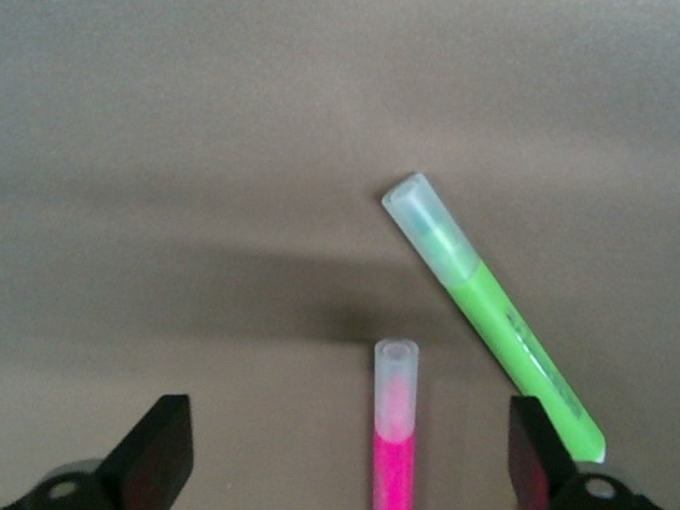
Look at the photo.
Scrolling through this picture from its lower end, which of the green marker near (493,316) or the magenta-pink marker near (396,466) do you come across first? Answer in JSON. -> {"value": "the magenta-pink marker"}
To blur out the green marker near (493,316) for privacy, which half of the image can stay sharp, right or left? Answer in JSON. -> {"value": "left"}
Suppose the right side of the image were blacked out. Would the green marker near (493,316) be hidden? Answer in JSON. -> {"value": "yes"}
